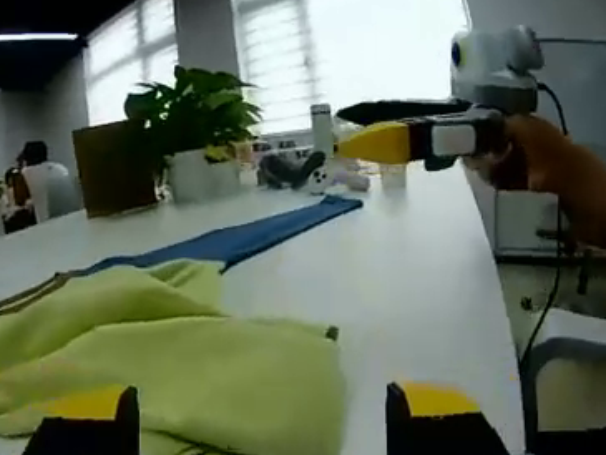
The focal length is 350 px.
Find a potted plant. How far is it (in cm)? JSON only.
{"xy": [193, 120], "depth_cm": 83.6}
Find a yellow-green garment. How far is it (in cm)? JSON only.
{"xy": [229, 386], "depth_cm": 14.2}
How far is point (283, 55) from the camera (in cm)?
236.7
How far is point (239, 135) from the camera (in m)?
0.920
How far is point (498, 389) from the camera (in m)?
0.127
